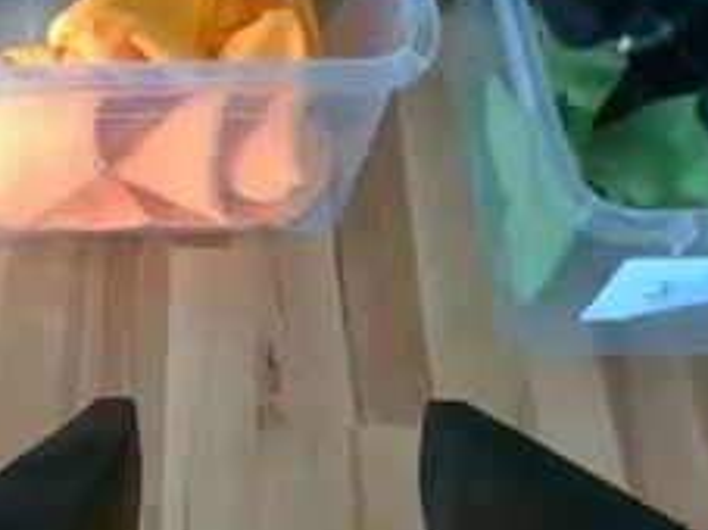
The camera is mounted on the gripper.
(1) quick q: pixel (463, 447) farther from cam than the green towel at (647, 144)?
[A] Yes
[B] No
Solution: [B] No
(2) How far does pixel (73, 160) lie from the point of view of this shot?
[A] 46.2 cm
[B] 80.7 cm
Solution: [A] 46.2 cm
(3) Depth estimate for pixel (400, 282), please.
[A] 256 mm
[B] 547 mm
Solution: [B] 547 mm
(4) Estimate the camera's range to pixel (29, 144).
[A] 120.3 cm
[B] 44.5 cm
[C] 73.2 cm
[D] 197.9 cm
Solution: [B] 44.5 cm
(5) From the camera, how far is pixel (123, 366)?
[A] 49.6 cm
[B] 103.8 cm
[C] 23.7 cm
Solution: [A] 49.6 cm
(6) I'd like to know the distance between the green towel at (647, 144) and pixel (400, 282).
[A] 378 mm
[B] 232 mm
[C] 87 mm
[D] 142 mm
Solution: [D] 142 mm
